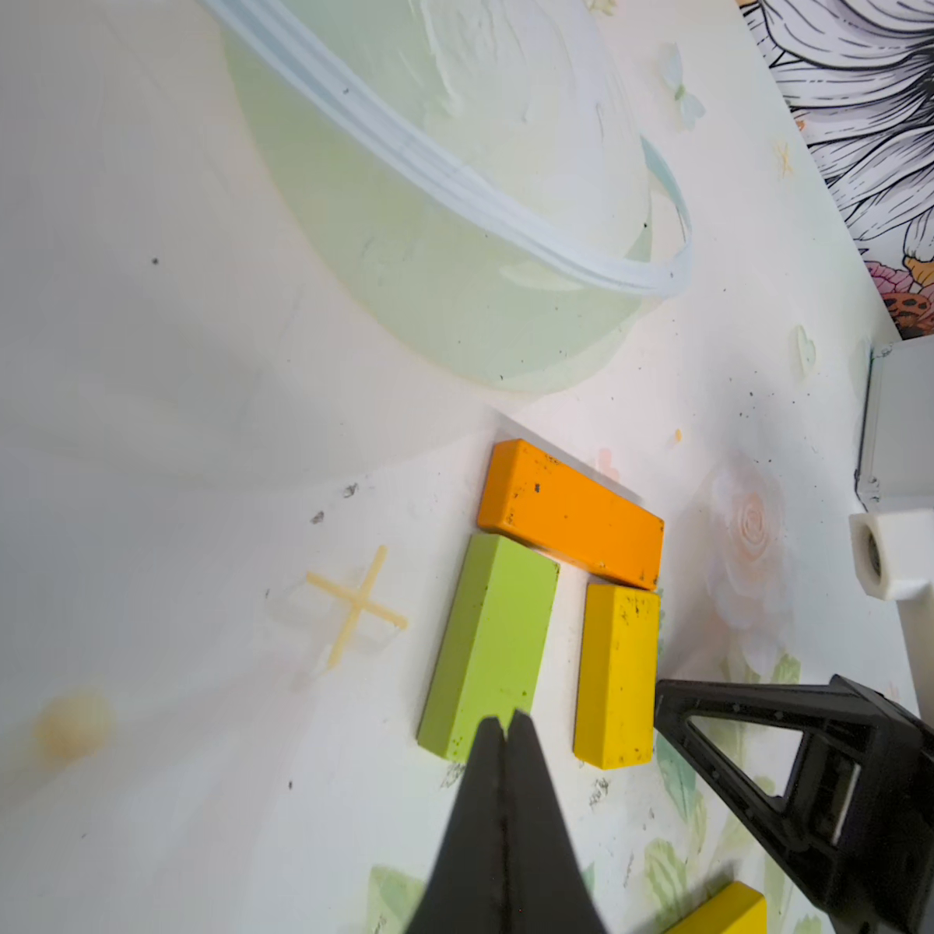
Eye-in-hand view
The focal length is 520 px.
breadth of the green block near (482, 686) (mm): 32
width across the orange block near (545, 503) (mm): 29
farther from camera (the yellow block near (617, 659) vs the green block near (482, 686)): yellow block
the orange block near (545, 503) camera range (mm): 178
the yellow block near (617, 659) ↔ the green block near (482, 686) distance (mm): 61
